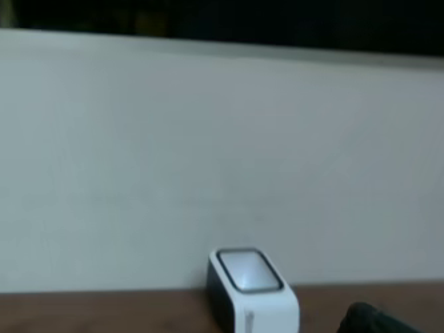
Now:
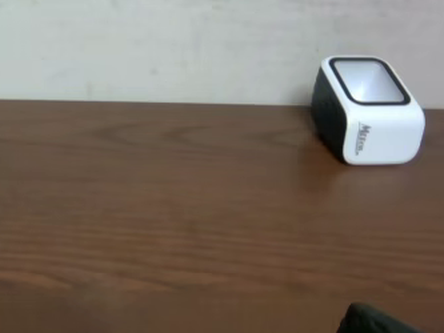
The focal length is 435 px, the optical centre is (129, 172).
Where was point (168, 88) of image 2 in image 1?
[79, 278]
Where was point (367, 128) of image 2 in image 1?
[252, 315]
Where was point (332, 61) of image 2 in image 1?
[218, 253]
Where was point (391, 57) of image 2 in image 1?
[269, 245]
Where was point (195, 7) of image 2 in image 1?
[100, 208]
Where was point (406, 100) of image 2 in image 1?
[280, 286]
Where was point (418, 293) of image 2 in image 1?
out of view
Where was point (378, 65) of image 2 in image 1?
[256, 255]
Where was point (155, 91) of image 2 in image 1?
[67, 281]
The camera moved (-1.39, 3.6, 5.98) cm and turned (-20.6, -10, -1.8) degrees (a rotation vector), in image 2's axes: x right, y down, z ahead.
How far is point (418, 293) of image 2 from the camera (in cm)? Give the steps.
Same point in image 1: out of view, so can't triangulate
Depth ≈ 31.8 cm
